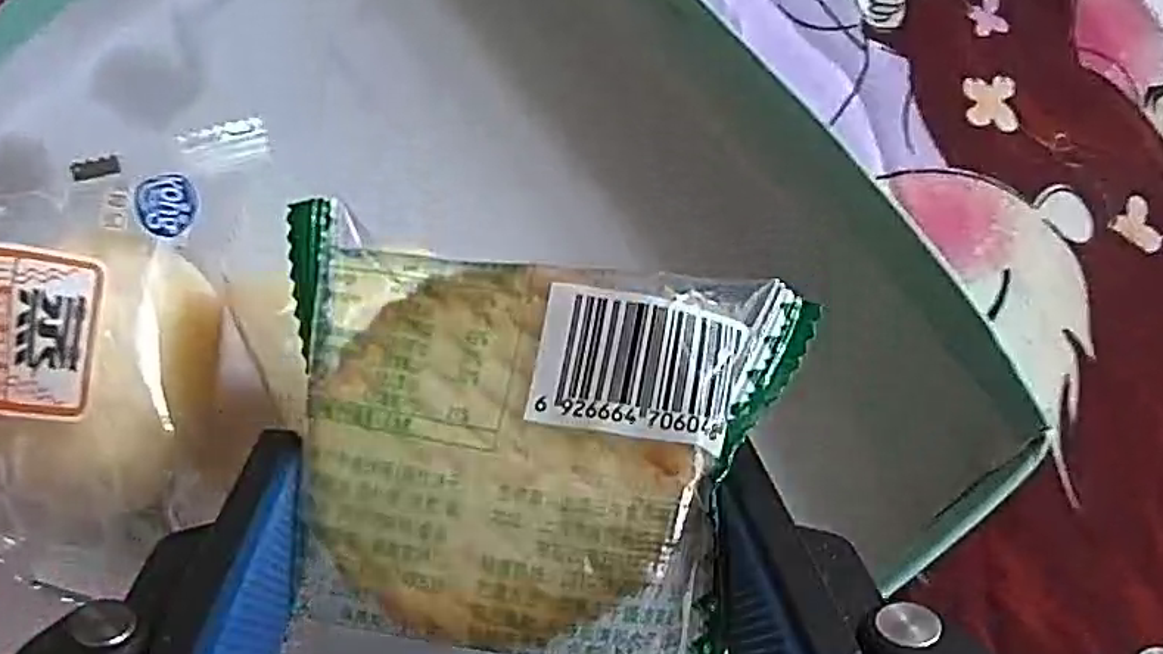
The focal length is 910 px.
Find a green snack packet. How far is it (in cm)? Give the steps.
Pixel: (521, 441)
Edge pixels: (461, 646), (553, 266)
Size in pixels = √((553 − 461)² + (646 − 266)²) = 391 px
Physical size ≈ 4.9 cm
Distance = focal length × physical size ÷ size in pixels = 910 × 4.9 ÷ 391 = 11.4 cm
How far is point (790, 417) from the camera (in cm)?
15.1
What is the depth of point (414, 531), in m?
0.104
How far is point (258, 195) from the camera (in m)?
0.204
